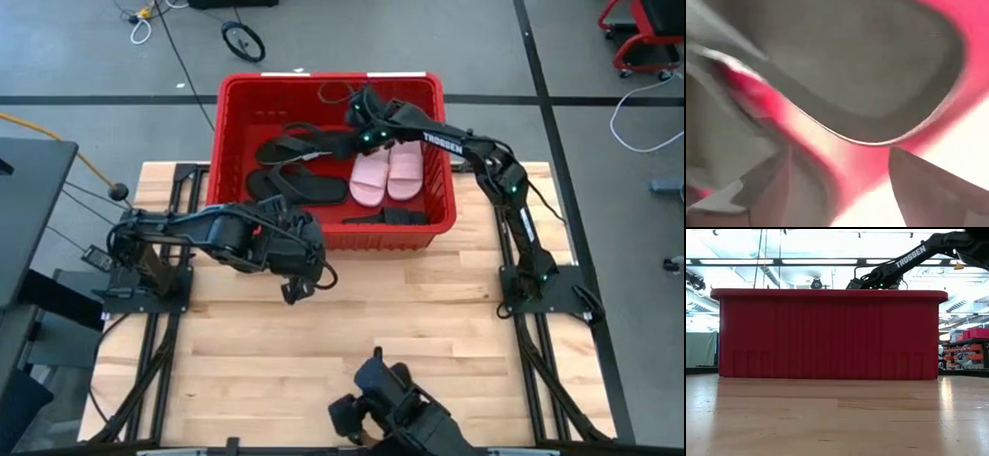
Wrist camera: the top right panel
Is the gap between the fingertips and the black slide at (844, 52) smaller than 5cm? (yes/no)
no
